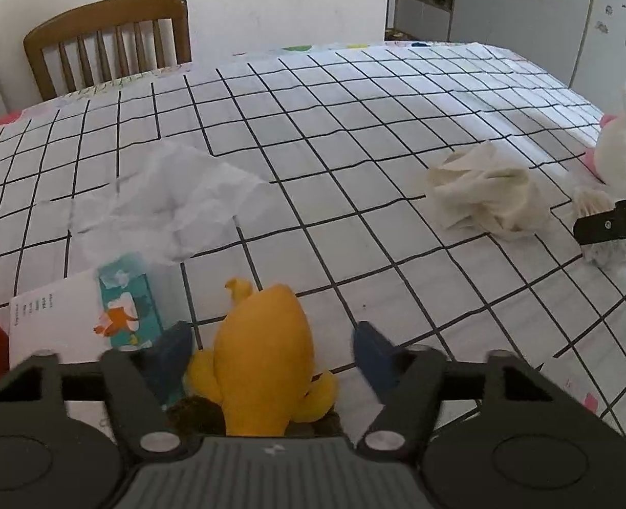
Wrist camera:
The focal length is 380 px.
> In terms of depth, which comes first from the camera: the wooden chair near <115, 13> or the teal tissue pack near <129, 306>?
the teal tissue pack
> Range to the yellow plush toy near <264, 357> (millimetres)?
127 mm
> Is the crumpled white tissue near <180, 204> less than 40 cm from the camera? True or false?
true
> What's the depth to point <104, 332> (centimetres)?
15.4 cm
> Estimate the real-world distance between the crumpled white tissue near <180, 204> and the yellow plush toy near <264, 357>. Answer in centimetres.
14.8 cm
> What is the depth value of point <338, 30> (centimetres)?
111.8 cm
